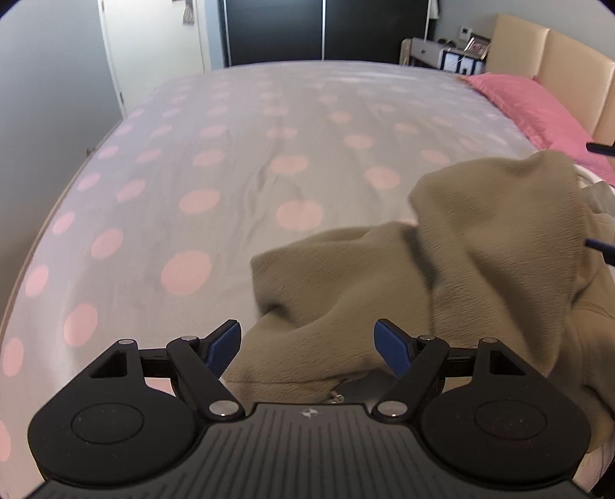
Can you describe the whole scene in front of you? I'm looking over a bed covered with a pale sheet with pink polka dots, and a rumpled brown cloth lies on it in front of my black gripper. A pink pillow rests by a beige padded headboard on the right. Behind the bed are a white door and dark, glossy panels that look like a wardrobe.
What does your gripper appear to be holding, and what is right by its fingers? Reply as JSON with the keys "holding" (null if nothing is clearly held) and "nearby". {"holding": null, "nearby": "brown cloth"}
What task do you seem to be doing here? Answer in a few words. Probably handling or folding a cloth.
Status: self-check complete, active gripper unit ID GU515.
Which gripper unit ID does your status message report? The active gripper unit ID is GU515.
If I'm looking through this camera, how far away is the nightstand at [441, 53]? The distance between the lens and the nightstand at [441, 53] is 1340 millimetres.
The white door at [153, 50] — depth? The white door at [153, 50] has a depth from the camera of 1585 millimetres.
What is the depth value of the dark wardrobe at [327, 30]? Seen from the camera, the dark wardrobe at [327, 30] lies at a depth of 1768 millimetres.
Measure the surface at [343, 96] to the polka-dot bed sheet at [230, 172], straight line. The straight-line distance between the surface at [343, 96] and the polka-dot bed sheet at [230, 172] is 532 millimetres.
